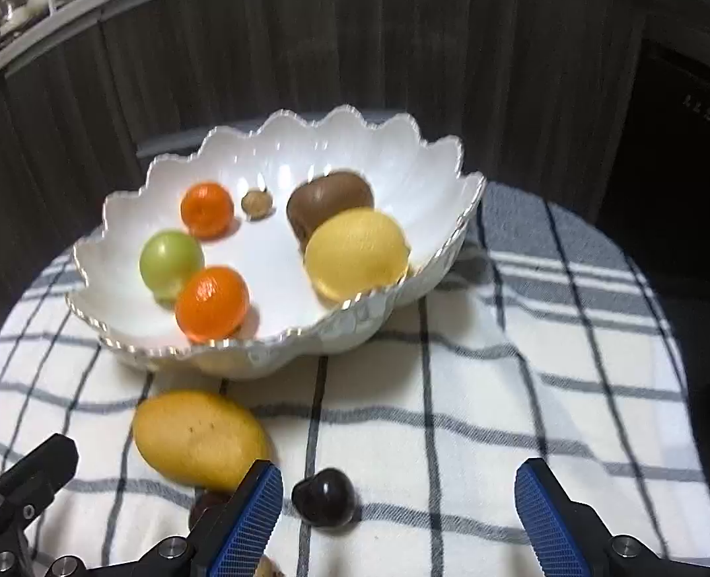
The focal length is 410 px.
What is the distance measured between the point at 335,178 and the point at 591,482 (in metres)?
0.236

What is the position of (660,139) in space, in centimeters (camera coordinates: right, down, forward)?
(45.5, -25.7, 47.2)

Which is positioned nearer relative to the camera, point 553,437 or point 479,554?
point 479,554

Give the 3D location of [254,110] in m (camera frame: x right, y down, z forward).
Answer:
(-0.197, -0.347, 0.721)

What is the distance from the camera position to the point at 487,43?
581 mm

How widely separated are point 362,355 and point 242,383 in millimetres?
73

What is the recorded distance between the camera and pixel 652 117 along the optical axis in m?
0.484

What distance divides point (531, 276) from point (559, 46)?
55.1cm

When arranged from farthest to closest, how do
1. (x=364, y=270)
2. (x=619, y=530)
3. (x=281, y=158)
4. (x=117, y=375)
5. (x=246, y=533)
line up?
(x=281, y=158), (x=117, y=375), (x=364, y=270), (x=619, y=530), (x=246, y=533)

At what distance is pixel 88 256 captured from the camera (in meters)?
0.247

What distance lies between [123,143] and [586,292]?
36.05 inches

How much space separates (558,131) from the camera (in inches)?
26.09

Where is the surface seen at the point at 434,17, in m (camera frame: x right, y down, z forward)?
(0.115, -0.461, 0.566)

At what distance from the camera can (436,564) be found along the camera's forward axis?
14.4 centimetres

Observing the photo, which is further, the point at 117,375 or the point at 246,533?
the point at 117,375

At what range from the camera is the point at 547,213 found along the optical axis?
1.092 ft

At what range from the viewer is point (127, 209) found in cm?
29.8

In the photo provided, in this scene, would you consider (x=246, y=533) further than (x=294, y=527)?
No

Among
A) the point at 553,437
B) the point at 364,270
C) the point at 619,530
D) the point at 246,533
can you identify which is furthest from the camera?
the point at 364,270

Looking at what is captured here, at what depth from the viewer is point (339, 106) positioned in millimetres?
704

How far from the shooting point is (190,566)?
65 mm

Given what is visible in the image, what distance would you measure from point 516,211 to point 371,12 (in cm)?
48.2

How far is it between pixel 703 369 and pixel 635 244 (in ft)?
0.887
